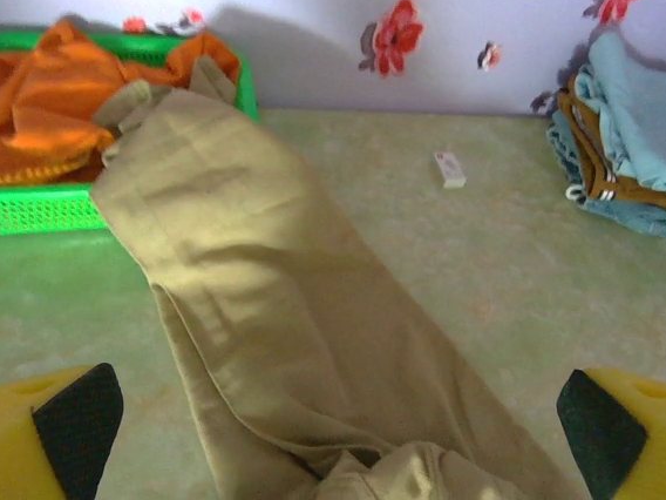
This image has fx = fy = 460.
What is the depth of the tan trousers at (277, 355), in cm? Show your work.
Actual span ~ 24.7 cm
Endpoints: (196, 423), (384, 266)
Apparent span = sqrt((384 - 196)**2 + (423 - 266)**2) = 245 px
Distance = focal length * actual span / apparent span = 460 * 24.7 / 245 = 46.4 cm
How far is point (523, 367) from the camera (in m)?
0.46
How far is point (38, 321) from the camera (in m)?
0.42
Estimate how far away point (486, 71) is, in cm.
70.5
